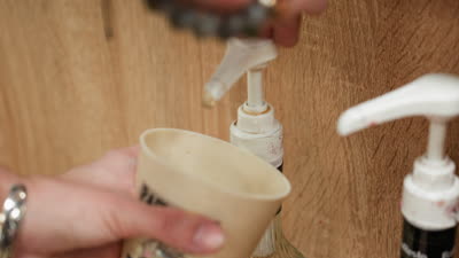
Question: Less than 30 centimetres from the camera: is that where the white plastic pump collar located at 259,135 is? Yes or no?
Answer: no

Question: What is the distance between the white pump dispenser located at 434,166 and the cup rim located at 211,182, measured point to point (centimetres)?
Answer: approx. 13.0 centimetres

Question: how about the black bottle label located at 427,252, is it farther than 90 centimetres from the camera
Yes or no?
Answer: no

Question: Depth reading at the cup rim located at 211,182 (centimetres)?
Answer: approx. 57.4 centimetres

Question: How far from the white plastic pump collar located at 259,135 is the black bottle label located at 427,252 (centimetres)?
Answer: approx. 13.5 centimetres

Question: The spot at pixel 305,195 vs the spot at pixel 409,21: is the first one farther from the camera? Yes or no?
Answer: yes

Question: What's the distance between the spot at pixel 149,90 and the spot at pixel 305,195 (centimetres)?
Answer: approx. 17.5 centimetres

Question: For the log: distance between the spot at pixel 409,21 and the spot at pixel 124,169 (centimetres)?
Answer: approx. 23.7 centimetres

